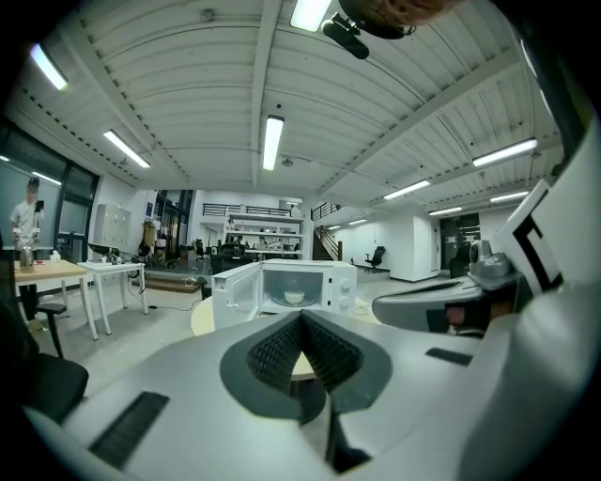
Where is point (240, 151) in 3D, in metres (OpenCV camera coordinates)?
(-1.140, -1.721, 2.366)

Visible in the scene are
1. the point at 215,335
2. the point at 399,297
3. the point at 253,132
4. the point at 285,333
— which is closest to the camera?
the point at 215,335

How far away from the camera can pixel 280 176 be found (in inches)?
132.30

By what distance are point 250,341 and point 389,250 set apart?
19.213 feet

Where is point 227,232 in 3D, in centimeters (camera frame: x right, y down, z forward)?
(-164.9, -18.6, 303.8)

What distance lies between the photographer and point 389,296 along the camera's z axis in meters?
0.13

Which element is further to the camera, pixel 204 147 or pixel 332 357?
pixel 204 147

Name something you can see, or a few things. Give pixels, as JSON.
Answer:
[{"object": "microwave", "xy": [301, 287]}]

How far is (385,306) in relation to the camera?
0.12m

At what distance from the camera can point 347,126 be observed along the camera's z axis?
1753mm

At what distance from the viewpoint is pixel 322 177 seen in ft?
11.11

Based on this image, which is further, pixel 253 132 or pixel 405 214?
pixel 405 214

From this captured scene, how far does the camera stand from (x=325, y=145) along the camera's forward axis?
223.7 centimetres

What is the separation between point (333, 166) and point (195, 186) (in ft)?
11.70

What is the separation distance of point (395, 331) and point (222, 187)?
4303 millimetres

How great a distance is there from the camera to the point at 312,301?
71.9 cm

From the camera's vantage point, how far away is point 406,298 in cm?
10.5

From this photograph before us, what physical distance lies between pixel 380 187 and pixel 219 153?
4043mm
